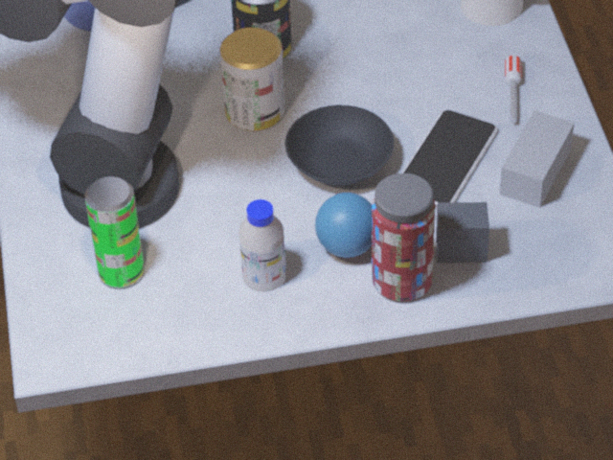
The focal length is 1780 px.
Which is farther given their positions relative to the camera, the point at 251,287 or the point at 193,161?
the point at 193,161

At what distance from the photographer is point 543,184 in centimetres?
206.9

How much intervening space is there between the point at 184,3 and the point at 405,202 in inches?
23.12

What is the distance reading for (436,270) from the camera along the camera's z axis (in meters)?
2.030

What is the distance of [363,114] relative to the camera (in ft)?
7.100

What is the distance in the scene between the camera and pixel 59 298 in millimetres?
2016

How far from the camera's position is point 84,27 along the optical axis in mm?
2321

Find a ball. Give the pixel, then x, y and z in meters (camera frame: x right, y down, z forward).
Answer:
[345,224], at (0.043, -0.006, 1.994)

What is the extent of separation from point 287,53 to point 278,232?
0.385 meters

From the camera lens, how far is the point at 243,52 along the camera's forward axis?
2.124 m

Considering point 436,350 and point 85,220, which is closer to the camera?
point 85,220

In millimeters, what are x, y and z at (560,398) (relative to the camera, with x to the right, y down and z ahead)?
(434, 287, 3039)

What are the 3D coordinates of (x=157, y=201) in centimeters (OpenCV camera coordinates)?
(-17.3, -3.3, 207.1)

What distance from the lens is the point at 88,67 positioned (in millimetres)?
1956

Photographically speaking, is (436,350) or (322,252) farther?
(436,350)

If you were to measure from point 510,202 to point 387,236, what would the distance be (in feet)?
0.777

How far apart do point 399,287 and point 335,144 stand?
10.32 inches

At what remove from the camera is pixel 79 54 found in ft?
7.526
